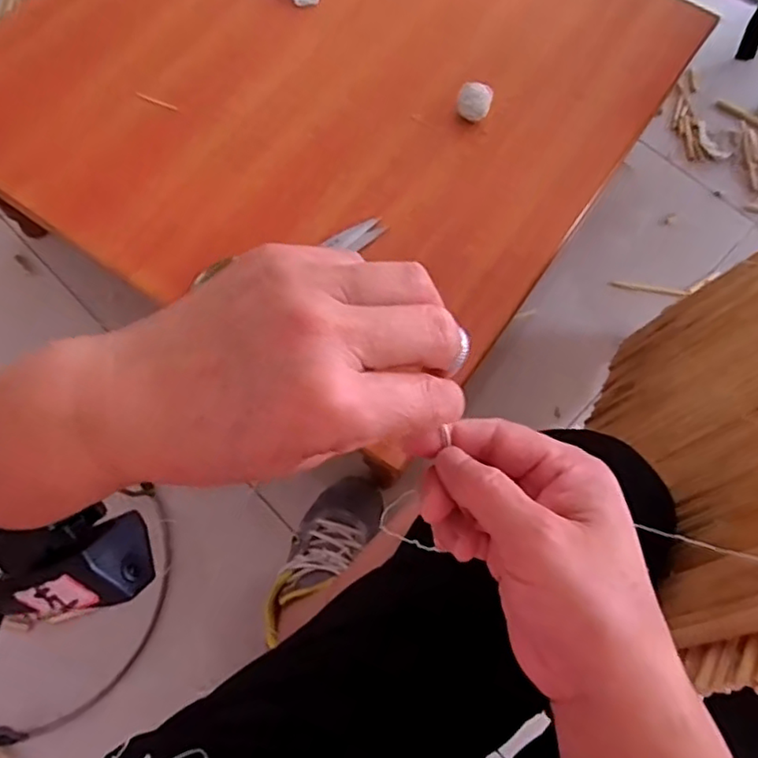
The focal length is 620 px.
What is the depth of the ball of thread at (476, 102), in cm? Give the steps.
Endpoints: (474, 81), (474, 123)
Actual size ≈ 4.6 cm
Apparent size = 123 − 81 = 42 px
Depth = focal length × actual size / apparent size = 620 × 4.6 / 42 = 67.9 cm
